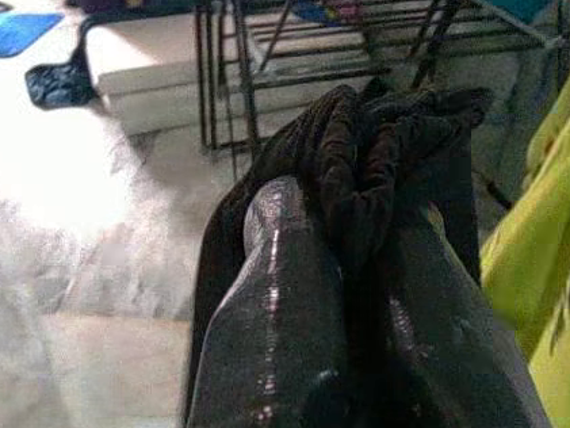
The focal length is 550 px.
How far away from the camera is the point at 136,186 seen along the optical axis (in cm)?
136.8

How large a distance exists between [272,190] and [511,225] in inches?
11.19

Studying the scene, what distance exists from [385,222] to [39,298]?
1.147 meters

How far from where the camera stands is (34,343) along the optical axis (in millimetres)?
1013

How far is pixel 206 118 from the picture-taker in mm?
1312

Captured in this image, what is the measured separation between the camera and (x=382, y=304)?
0.064 metres

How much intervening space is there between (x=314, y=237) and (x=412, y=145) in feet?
0.085

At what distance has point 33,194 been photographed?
134.6 cm

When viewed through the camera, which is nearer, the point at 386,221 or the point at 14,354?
the point at 386,221

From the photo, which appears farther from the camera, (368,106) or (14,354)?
(14,354)

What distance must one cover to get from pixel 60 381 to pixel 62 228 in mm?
405

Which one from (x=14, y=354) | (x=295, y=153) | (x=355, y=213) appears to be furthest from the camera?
(x=14, y=354)

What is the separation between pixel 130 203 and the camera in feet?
4.322

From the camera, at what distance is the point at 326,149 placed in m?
0.082

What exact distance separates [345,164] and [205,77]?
1.187 metres

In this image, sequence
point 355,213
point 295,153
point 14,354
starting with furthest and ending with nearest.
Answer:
1. point 14,354
2. point 295,153
3. point 355,213

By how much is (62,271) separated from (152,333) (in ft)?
0.873

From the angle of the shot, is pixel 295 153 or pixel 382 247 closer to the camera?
pixel 382 247

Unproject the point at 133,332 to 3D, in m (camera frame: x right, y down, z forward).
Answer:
(-0.279, 0.217, 1.030)

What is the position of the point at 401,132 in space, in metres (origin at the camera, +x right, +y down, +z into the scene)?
(0.018, -0.013, 0.082)

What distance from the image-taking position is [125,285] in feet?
3.677

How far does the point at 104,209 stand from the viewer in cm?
130.0

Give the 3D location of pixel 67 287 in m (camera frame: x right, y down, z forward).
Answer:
(-0.436, 0.146, 1.115)
